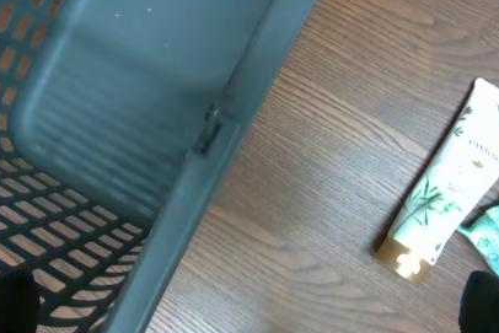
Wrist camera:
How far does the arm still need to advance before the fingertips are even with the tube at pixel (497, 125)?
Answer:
About 0.292 metres along the axis.
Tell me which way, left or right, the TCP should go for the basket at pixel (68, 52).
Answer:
My answer: left.
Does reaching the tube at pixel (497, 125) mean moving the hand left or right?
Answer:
Right for the tube at pixel (497, 125).
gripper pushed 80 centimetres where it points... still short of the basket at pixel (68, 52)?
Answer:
No
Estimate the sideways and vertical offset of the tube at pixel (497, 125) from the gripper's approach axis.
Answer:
It's 0.249 metres right and 0.076 metres down in the gripper's frame.
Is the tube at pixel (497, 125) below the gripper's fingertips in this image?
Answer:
No.
